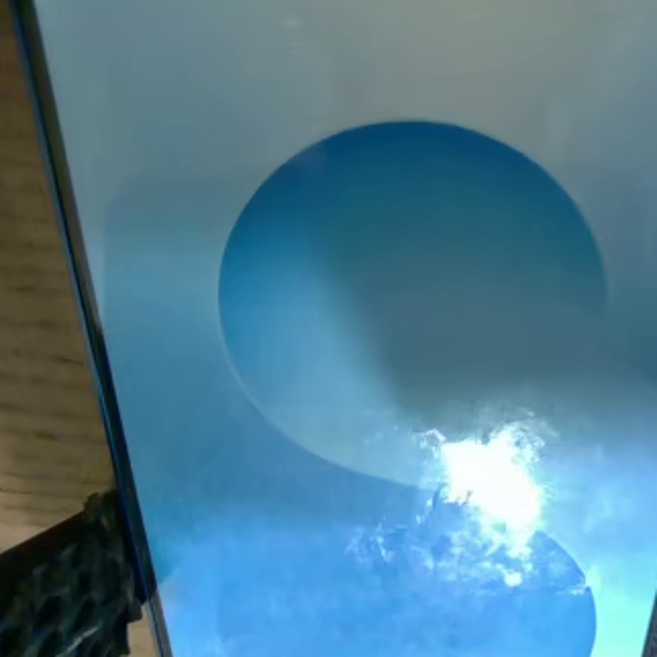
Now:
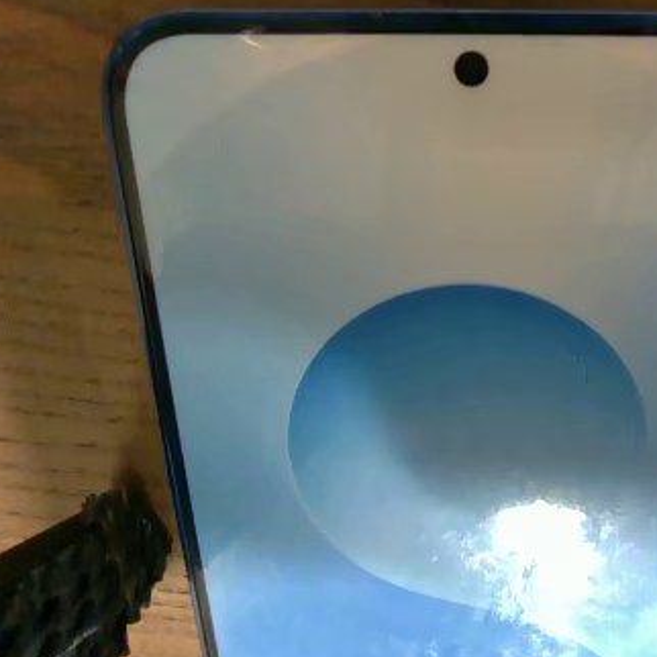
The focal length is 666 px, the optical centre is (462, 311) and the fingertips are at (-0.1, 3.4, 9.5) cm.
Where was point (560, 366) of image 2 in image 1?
[518, 221]
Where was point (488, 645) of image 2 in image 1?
[436, 529]
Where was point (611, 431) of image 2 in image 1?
[573, 299]
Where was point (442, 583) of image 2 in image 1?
[387, 462]
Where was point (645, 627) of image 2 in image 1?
[598, 506]
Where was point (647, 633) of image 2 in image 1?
[600, 512]
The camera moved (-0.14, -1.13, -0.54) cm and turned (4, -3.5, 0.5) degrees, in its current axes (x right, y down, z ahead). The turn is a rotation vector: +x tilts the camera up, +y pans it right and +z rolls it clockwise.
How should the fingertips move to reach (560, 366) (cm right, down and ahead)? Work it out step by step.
In image 1: (518, 221)
Lens distortion: small
Without the rotation = (518, 221) rotated by (-4, 3.5, -0.5) degrees = (558, 267)
Disparity in y = 267 - 366 = -99 px
Pixels from centre = 267 - 311 = -44 px
Depth = (focal length * move down - pixels from centre * move ahead) / disparity = (666 * (-1.13) - (-44) * (-0.54)) / (-99) = (-752.58 - 23.76) / (-99) = -776.34 / (-99) = 7.8 cm
Right of the camera = (x - centre x) * depth / focal length = (560 - 462) * 7.8 / 666 = 1.1 cm
Down from the camera = (y - centre y) * depth / focal length = (366 - 311) * 7.8 / 666 = 0.6 cm
Offset = (right, down, depth) - fingertips = (1.1, 0.6, 7.8) - (-0.1, 3.4, 9.5) = (1.2, -2.8, -1.7) cm
Between the fingers? no
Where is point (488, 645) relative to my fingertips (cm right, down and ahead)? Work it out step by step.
In image 1: (436, 529)
Lens distortion: small
Without the rotation = (436, 529) rotated by (-4, 3.5, -0.5) degrees = (479, 582)
Disparity in y = 582 - 645 = -63 px
Pixels from centre = 582 - 311 = 271 px
Depth = (focal length * move down - pixels from centre * move ahead) / disparity = (666 * (-1.13) - 271 * (-0.54)) / (-63) = (-752.58 - (-146.34)) / (-63) = -606.24 / (-63) = 9.6 cm
Right of the camera = (x - centre x) * depth / focal length = (488 - 462) * 9.6 / 666 = 0.4 cm
Down from the camera = (y - centre y) * depth / focal length = (645 - 311) * 9.6 / 666 = 4.8 cm
Offset = (right, down, depth) - fingertips = (0.4, 4.8, 9.6) - (-0.1, 3.4, 9.5) = (0.5, 1.4, 0.1) cm
Between the fingers? maybe
